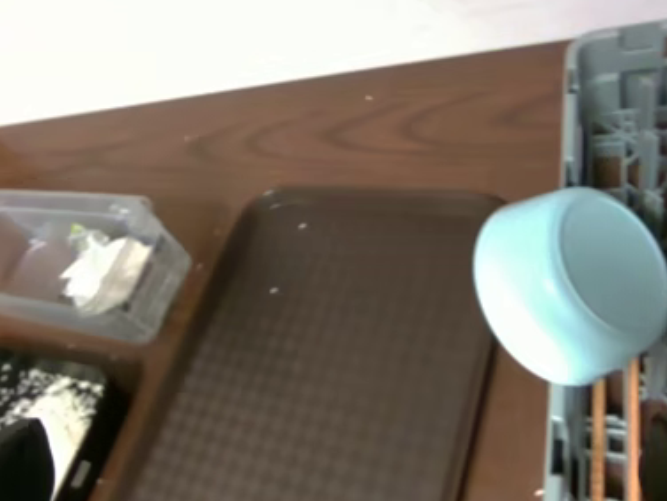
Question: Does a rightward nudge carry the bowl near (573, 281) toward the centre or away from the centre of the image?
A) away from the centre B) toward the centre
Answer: A)

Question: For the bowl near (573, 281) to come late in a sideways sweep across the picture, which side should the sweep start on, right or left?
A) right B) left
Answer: B)

